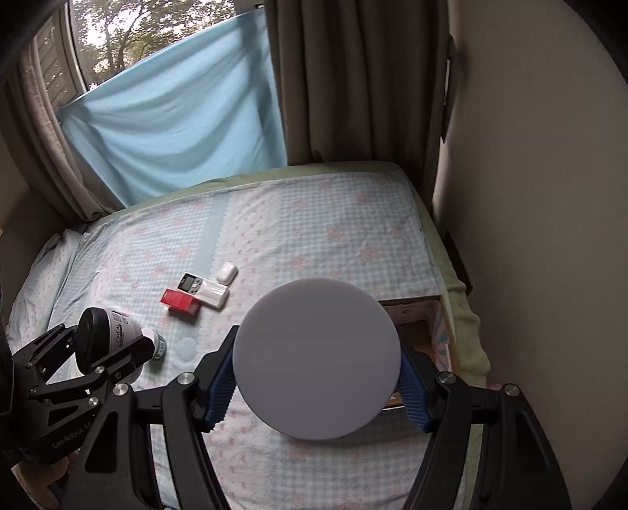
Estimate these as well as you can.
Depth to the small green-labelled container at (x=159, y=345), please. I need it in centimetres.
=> 44.9
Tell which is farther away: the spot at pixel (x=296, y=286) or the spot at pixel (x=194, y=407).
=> spot at pixel (x=296, y=286)
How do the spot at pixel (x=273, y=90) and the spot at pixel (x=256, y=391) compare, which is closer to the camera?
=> spot at pixel (x=256, y=391)
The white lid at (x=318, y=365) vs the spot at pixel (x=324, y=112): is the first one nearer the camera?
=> Yes.
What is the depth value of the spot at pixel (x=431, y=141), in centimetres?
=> 64.4
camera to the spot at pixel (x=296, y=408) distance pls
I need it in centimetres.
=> 7.9
